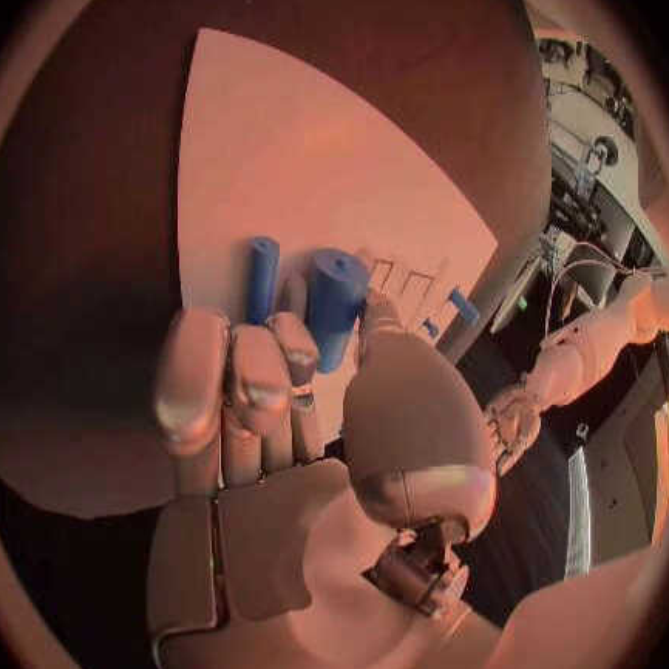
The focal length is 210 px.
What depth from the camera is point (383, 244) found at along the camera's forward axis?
14.6cm

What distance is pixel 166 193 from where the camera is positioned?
6.2 cm

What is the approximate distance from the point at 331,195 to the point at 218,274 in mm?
68

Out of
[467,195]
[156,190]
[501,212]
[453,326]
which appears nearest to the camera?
[156,190]

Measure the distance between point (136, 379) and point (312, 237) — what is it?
0.132m

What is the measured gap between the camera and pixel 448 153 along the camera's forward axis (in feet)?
0.411

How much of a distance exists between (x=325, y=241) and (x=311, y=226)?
0.013 m

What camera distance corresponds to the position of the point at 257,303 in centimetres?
9.8

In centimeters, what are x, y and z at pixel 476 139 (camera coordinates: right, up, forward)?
(12.3, 13.4, 12.8)

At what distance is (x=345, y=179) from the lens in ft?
0.336

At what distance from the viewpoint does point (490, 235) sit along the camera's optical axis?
0.786 ft

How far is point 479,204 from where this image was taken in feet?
0.601

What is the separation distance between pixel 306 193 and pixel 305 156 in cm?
1.5

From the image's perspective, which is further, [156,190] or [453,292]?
[453,292]

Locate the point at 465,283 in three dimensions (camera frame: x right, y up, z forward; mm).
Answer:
(197, 62, 277)

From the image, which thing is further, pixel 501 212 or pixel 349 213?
pixel 501 212

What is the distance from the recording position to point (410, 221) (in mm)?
146

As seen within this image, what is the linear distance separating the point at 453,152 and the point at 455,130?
0.014 m

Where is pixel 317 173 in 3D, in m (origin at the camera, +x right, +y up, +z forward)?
(-0.008, 0.064, 0.093)

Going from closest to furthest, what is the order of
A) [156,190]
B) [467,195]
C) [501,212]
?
1. [156,190]
2. [467,195]
3. [501,212]

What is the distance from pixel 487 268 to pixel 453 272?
147mm

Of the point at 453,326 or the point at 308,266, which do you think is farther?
the point at 453,326

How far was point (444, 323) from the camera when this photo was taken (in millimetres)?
325
